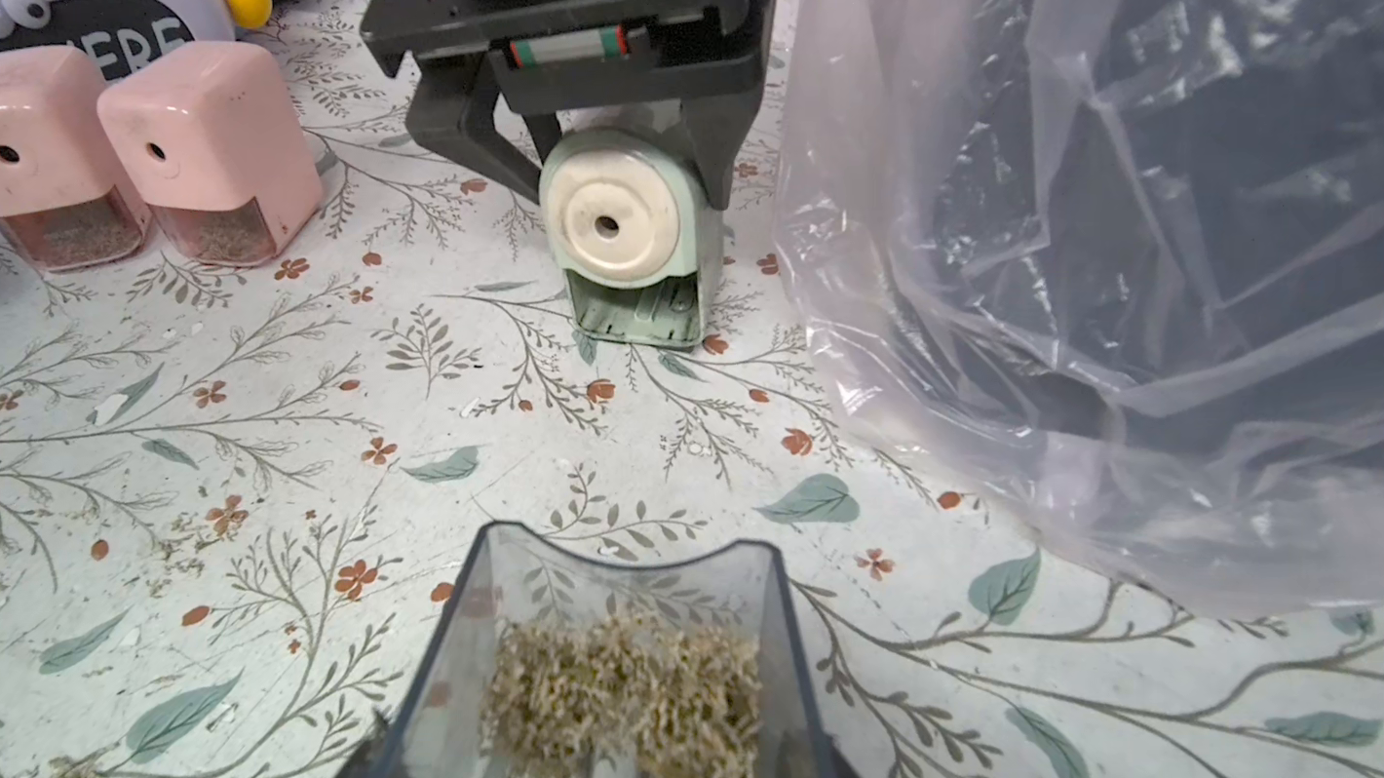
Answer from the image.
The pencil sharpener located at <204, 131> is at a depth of 28.2 cm.
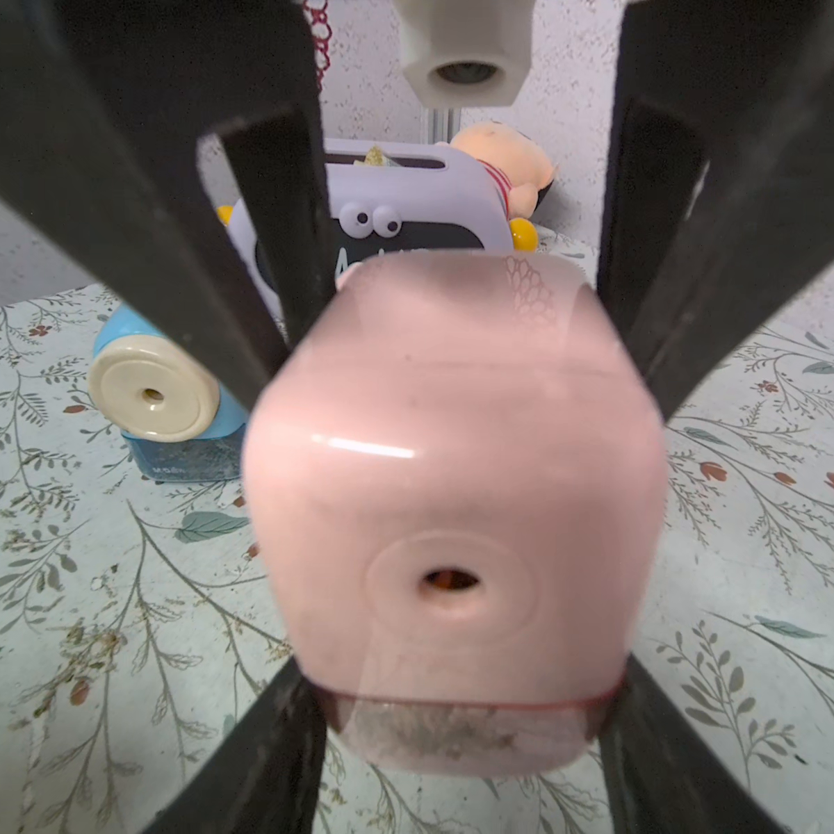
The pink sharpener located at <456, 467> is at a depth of 5.1 cm.
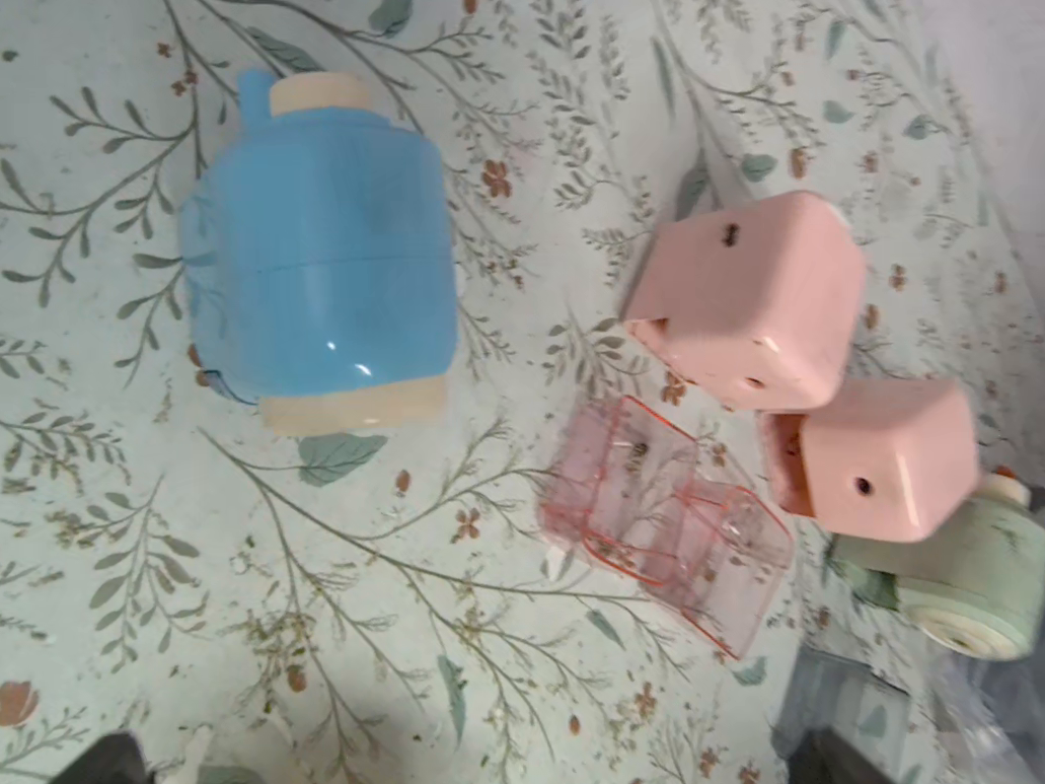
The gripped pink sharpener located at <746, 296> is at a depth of 24.9 cm.
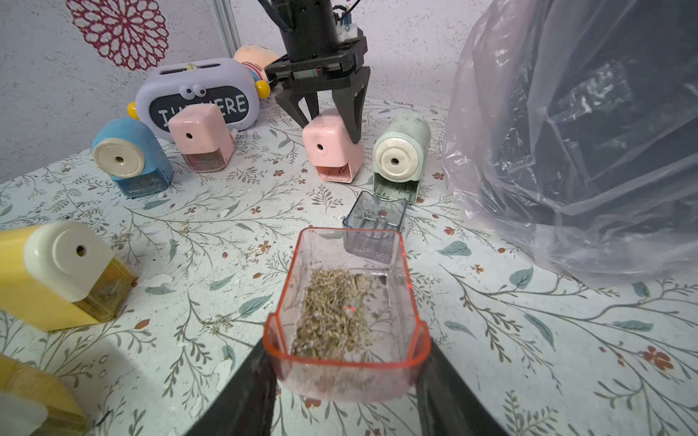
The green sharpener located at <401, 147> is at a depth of 25.4 cm.
